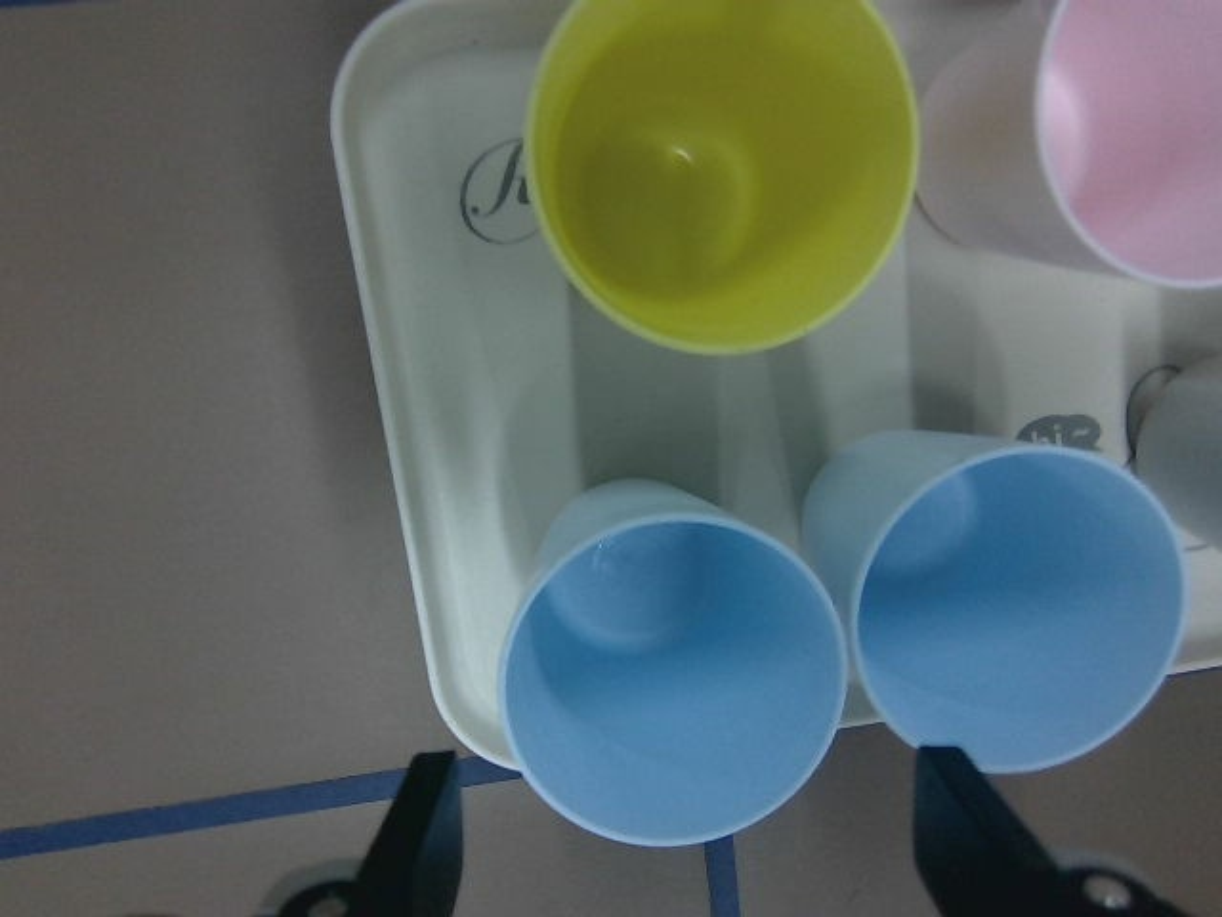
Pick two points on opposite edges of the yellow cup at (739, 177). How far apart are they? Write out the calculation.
Real span ≈ 8.1 cm
Edges: (526, 177), (915, 177)
Apparent span = 915 - 526 = 389 px
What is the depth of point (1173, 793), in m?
0.321
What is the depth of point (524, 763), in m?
0.195
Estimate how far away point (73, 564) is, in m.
0.268
